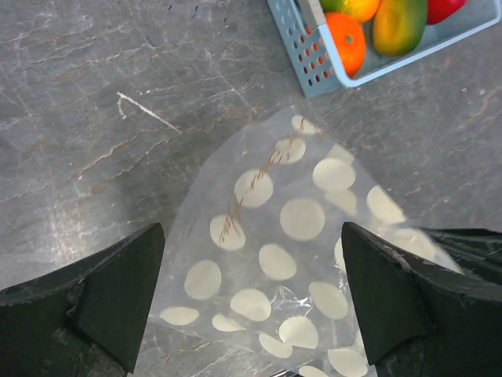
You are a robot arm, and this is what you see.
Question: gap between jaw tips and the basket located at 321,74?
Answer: 0.234 m

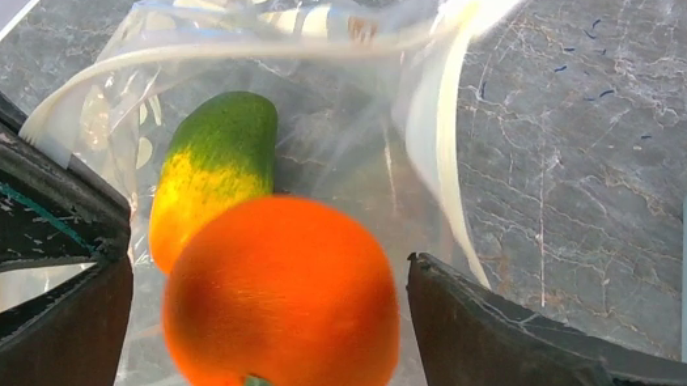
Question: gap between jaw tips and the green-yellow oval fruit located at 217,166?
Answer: 0.111 m

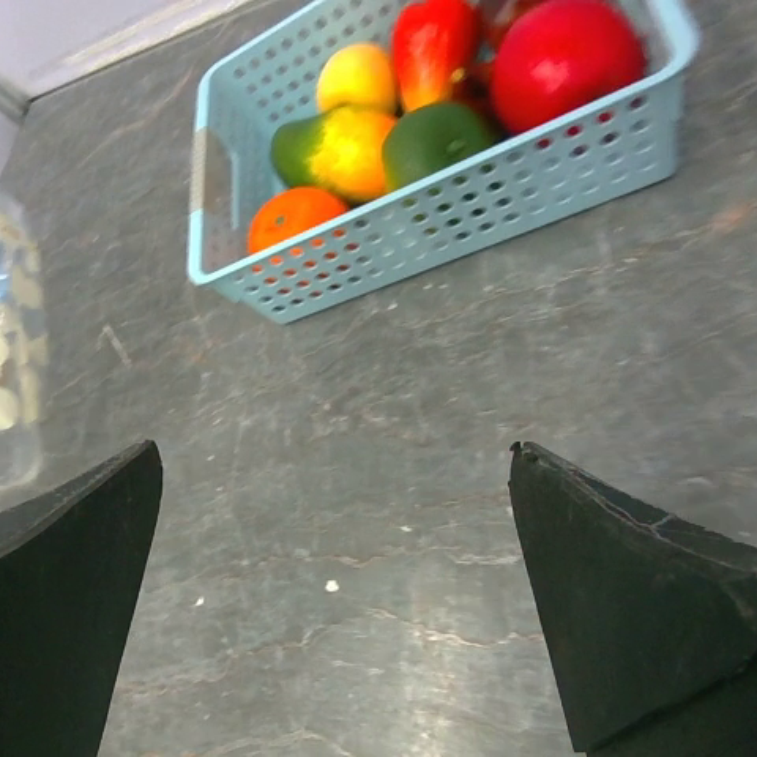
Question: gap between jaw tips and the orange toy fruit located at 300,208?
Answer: 0.281 m

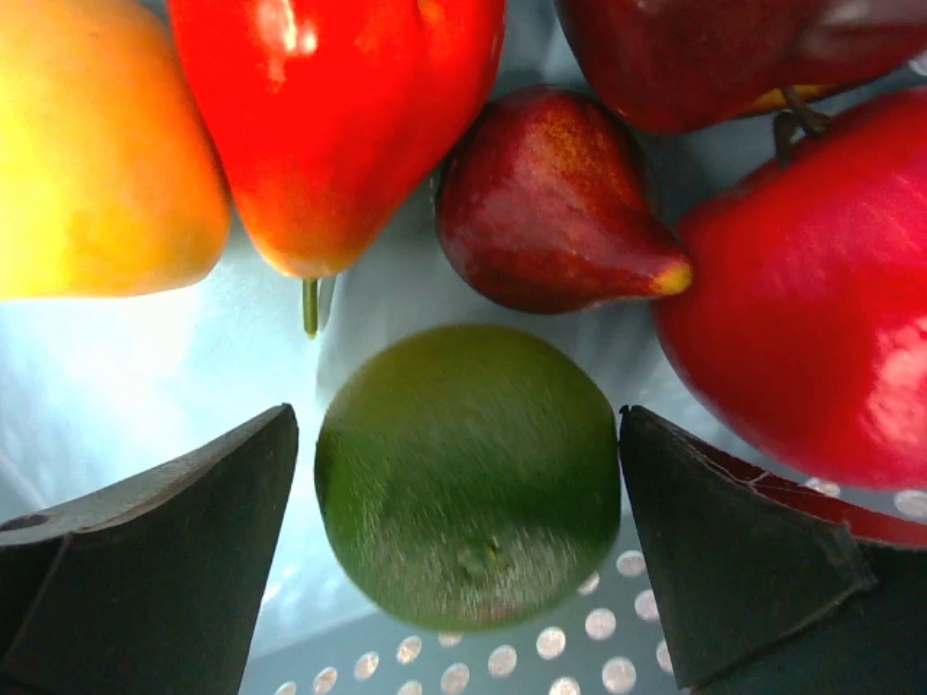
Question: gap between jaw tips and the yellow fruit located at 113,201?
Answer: 0.090 m

